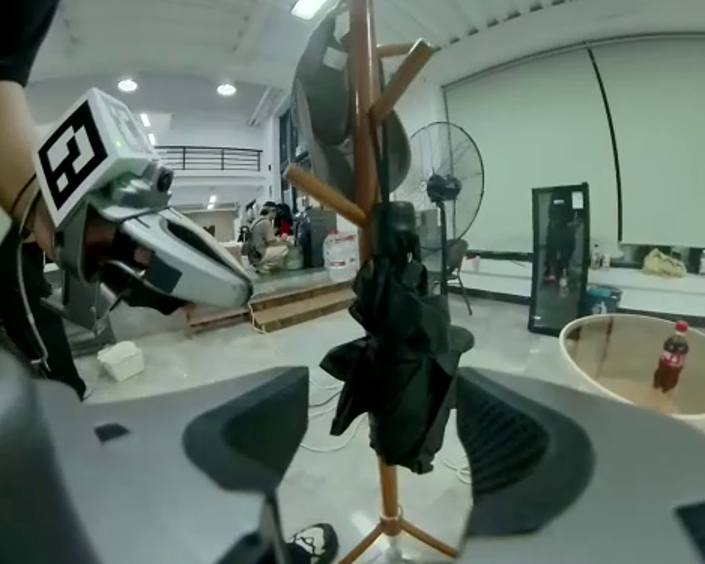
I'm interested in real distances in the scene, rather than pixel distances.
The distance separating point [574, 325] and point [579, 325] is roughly 2.8 cm.
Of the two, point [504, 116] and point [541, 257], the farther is point [504, 116].
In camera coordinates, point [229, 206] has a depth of 693.3 cm.
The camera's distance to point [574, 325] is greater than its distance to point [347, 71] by 37.1 cm.
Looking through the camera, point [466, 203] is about 111.9 cm away.
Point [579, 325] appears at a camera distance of 57.0 cm.
